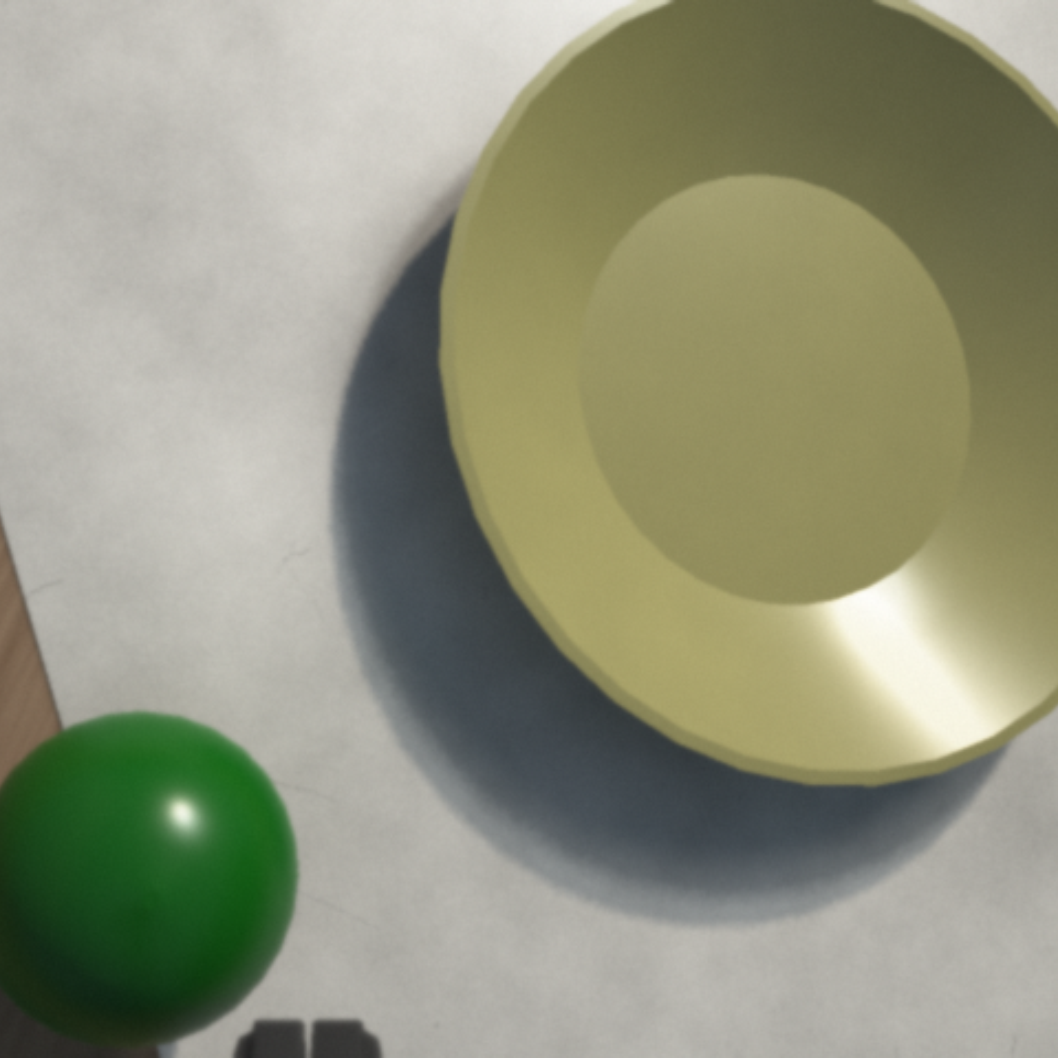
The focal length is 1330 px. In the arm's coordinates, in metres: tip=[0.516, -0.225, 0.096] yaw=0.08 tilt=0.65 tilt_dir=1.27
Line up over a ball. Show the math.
Ball: at (133, 880)
Spot straight below the gripper: (221, 931)
Offset right in the image ≈ -0.013 m
Offset up in the image ≈ 0.008 m
Image right, in the arm's axes = (cos(yaw), sin(yaw)) = (cos(0.08), sin(0.08)) = (0.997, 0.080)
Image up, in the arm's axes = (-sin(yaw), cos(yaw)) = (-0.080, 0.997)
Move = offset right × image right + offset up × image up = -0.013 × (0.997, 0.080) + 0.008 × (-0.080, 0.997) = (-0.014, 0.007) m
Target = tip + move = (0.516, -0.225) + (-0.014, 0.007) = (0.502, -0.218) m
Length of the move = √((-0.014)² + 0.007²) = 0.016 m
Lined up already (within 0.02 m)? 0.016 < 0.02, so yes
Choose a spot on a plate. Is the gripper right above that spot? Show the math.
Plate: at (807, 382)
Spot straight below the gripper: (221, 931)
Offset right in the image ≈ 0.142 m
Offset up in the image ≈ 0.106 m
Image right, in the arm's axes = (cos(yaw), sin(yaw)) = (cos(0.08), sin(0.08)) = (0.997, 0.080)
Image up, in the arm's axes = (-sin(yaw), cos(yaw)) = (-0.080, 0.997)
Move = offset right × image right + offset up × image up = 0.142 × (0.997, 0.080) + 0.106 × (-0.080, 0.997) = (0.133, 0.117) m
Target = tip + move = (0.516, -0.225) + (0.133, 0.117) = (0.649, -0.108) m
Length of the move = √(0.133² + 0.117²) = 0.177 m
Lined up (within 0.02 m)? 0.177 ≥ 0.02, so no
